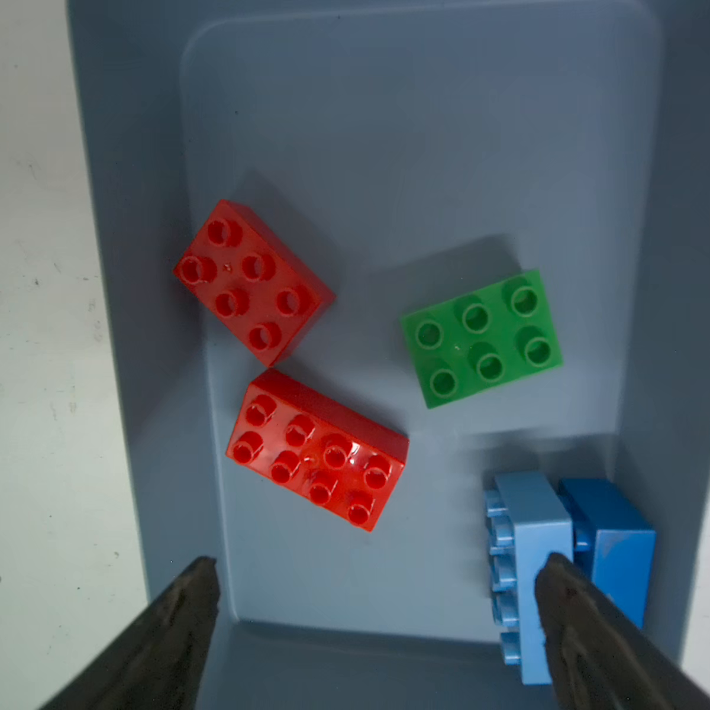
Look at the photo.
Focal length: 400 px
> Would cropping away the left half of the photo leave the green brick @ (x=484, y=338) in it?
yes
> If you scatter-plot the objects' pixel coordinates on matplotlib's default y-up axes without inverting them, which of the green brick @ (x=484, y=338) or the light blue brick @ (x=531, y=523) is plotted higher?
the light blue brick
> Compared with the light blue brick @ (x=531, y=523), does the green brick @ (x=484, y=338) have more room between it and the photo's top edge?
no
